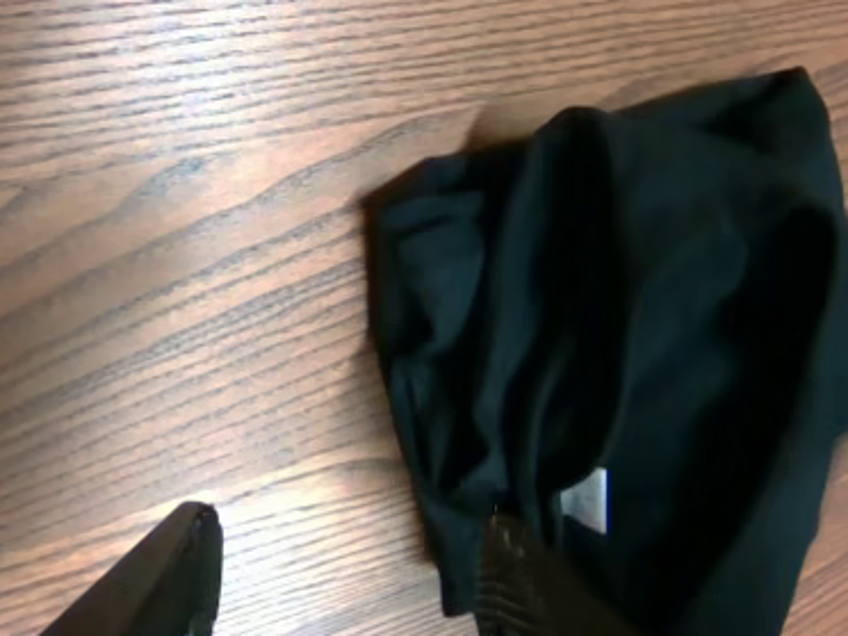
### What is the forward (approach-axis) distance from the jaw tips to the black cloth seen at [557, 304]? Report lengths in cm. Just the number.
15.8

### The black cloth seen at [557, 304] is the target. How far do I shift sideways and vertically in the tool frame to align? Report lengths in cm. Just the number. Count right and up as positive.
+7.1, -4.9

